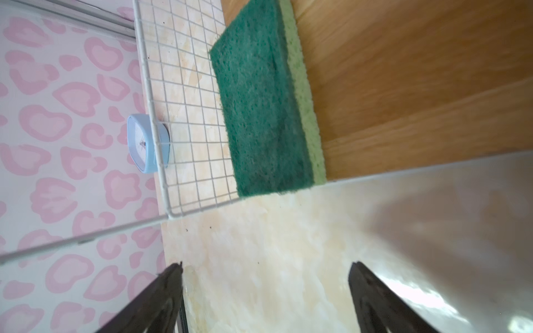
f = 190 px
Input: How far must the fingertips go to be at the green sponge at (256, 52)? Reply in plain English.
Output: It's 12.2 cm.
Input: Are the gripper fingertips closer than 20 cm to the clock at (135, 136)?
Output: No.
